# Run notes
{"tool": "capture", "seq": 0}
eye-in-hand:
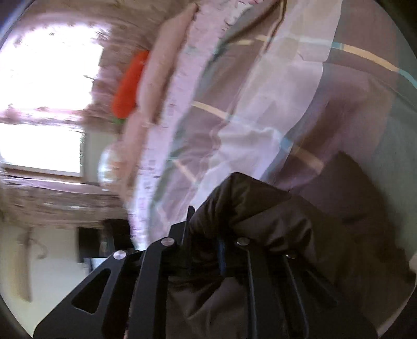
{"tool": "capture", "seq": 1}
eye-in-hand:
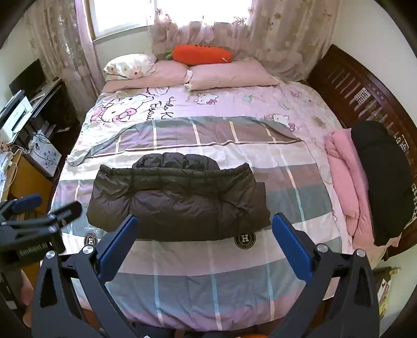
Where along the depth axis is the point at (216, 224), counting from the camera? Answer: 483mm
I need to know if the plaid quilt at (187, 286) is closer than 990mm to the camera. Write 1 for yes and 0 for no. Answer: 1
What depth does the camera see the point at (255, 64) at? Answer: 1094mm
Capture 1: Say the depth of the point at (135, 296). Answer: 393mm
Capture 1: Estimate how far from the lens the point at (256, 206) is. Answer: 488mm
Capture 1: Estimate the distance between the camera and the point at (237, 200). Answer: 501mm
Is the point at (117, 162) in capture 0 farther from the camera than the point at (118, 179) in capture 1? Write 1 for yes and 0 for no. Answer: 1
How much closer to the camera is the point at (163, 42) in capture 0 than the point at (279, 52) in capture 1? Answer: 445mm
